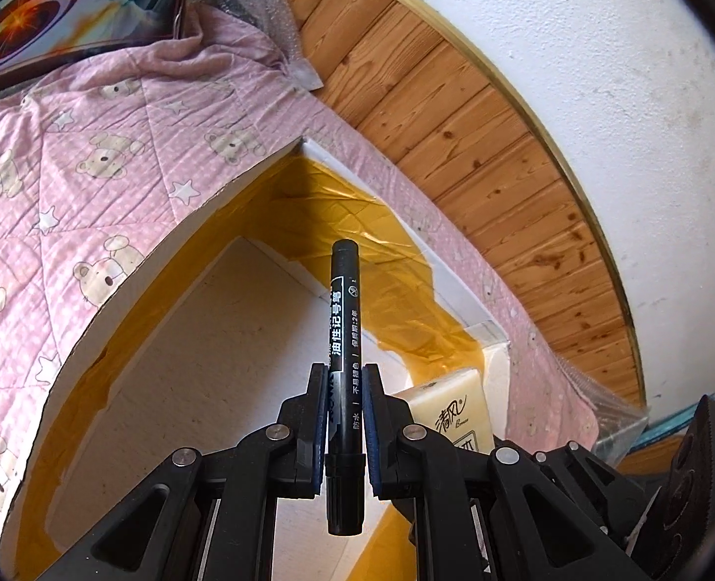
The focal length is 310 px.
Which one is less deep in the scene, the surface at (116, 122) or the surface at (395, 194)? The surface at (116, 122) is nearer.
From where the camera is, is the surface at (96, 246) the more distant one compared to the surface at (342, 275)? yep
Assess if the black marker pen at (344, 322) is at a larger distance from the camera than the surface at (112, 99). nope
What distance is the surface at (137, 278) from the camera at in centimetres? Its depth is about 9.1 cm.
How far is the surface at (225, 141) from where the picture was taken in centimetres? Somewhere near 27.1 cm.
